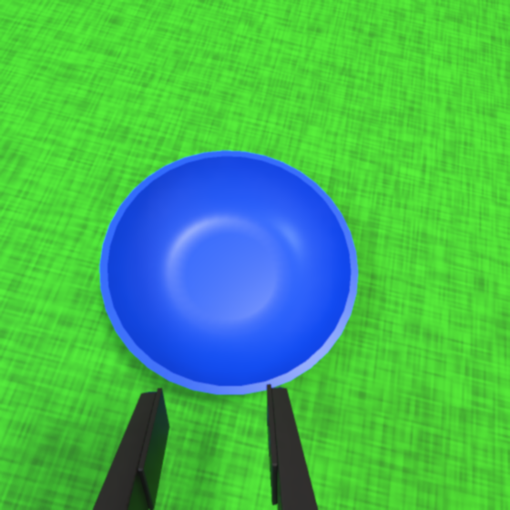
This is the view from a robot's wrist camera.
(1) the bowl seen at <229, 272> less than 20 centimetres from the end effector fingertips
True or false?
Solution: True.
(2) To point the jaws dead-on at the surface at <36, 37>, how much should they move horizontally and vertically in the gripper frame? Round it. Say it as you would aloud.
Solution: Left: eleven centimetres and up: eight centimetres.
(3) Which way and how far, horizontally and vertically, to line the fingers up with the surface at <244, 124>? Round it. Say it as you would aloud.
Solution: Right: one centimetre and up: four centimetres.
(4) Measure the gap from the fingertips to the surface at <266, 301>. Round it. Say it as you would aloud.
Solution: Eight centimetres.
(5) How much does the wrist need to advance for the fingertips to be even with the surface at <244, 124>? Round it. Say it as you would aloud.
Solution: Sixteen centimetres.
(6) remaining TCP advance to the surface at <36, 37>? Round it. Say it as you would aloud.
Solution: Twenty centimetres.
